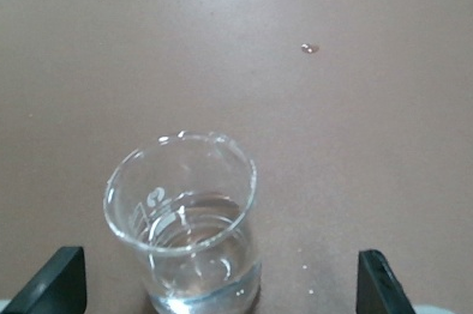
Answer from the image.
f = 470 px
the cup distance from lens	20 cm
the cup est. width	5 cm
